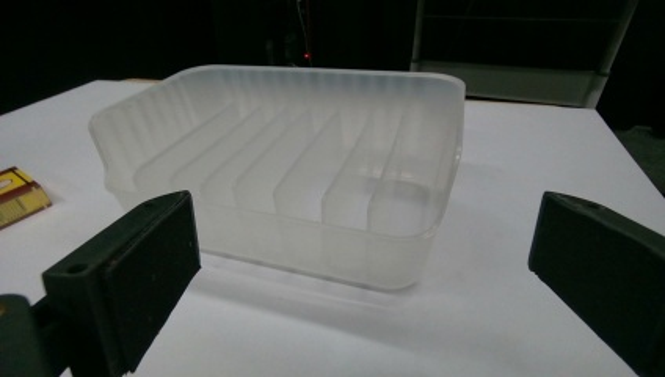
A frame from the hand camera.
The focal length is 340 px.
Q1. Next, the distance between the spot at pixel (617, 165) and the spot at pixel (279, 128). Use meters. Roughly is fine.
A1. ~0.30 m

Q2. depth from camera for the box seen at (19, 195)
Use meters. Roughly is fine.
A2. ~0.28 m

Q3. Give me the depth of the spot at pixel (217, 250). Use meters. Roughly is fine.
A3. ~0.23 m

